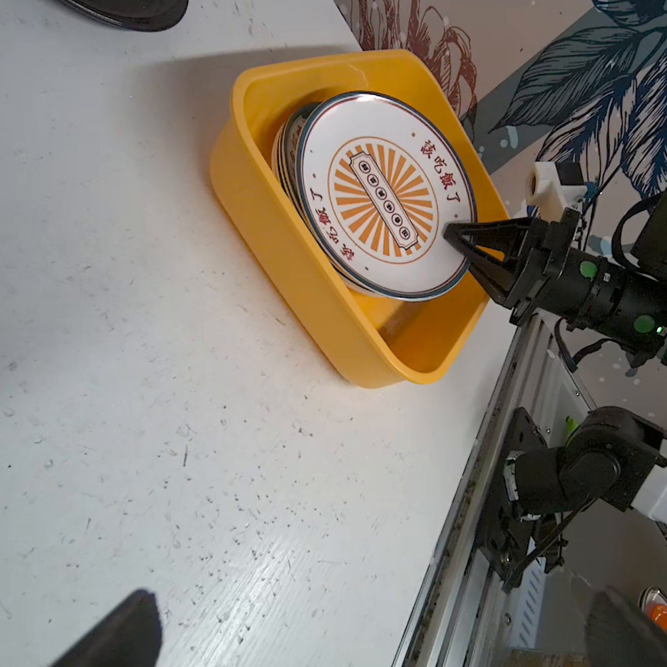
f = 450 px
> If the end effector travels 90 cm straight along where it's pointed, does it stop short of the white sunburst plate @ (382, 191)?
no
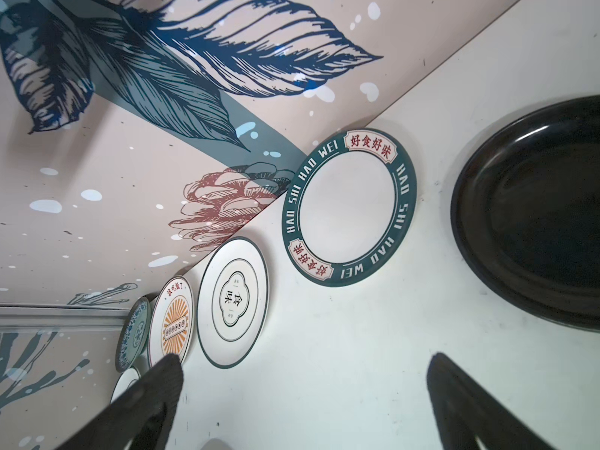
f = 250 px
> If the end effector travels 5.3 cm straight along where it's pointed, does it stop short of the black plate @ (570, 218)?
yes
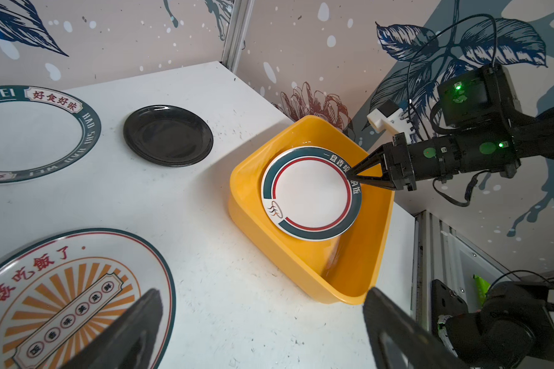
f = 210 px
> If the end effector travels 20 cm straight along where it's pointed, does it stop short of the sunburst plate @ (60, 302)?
no
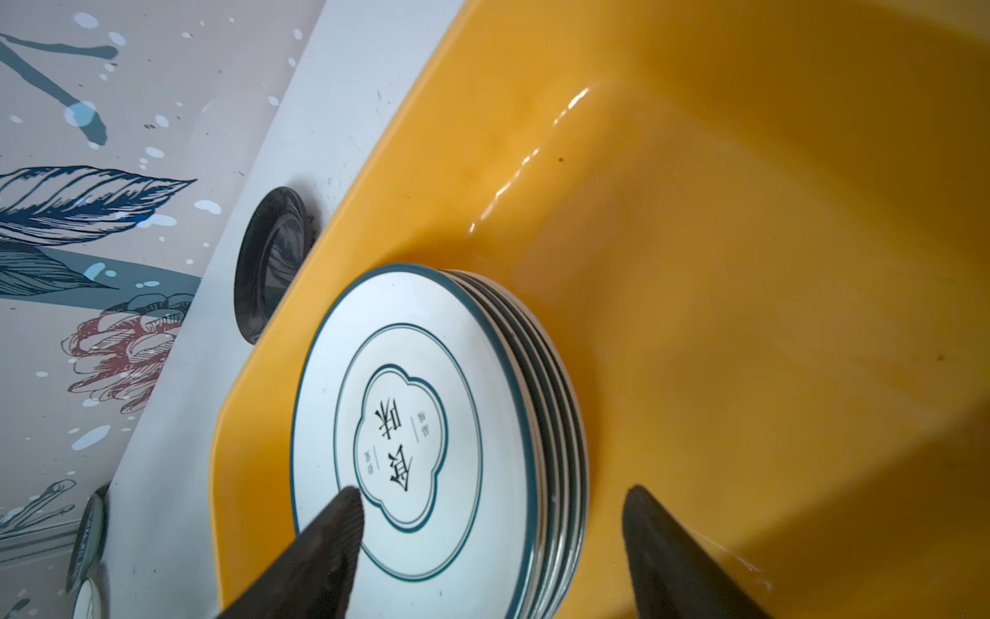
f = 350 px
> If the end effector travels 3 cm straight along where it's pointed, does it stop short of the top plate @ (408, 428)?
yes
